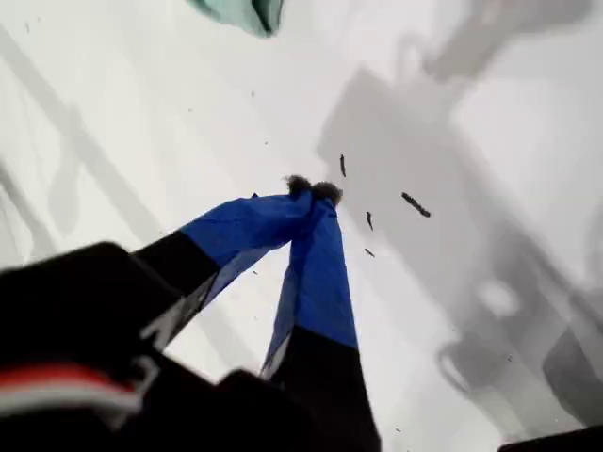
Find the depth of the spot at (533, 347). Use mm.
~196 mm
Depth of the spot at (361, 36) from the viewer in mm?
~204 mm
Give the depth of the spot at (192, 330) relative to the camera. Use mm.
~352 mm
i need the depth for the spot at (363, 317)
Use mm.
~248 mm
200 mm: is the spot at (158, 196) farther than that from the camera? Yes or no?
yes
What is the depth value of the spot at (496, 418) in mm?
~216 mm
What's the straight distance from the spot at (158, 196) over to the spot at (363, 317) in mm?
~172 mm
